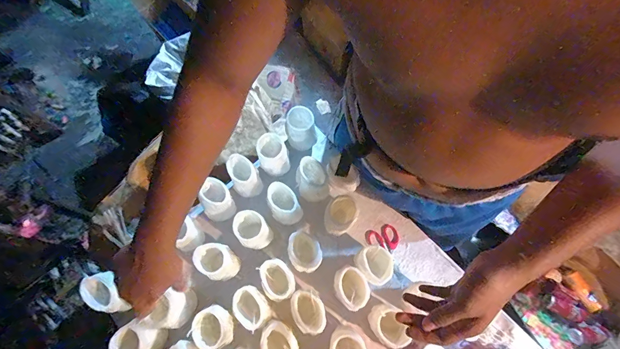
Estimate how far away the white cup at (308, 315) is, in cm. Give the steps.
Endpoints: (307, 291), (307, 334)
True size ~ 8.5 cm
Size in pixels = 334 - 291 = 43 px
Focal length ~ 330 px
Depth = focal length * true size / size in pixels = 330 * 8.5 / 43 = 65.2 cm
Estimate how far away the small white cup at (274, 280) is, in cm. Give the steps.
Endpoints: (272, 259), (282, 300)
True size ~ 8.8 cm
Size in pixels = sqrt((282 - 272)**2 + (300 - 259)**2) = 42 px
Depth = focal length * true size / size in pixels = 330 * 8.8 / 42 = 69.1 cm
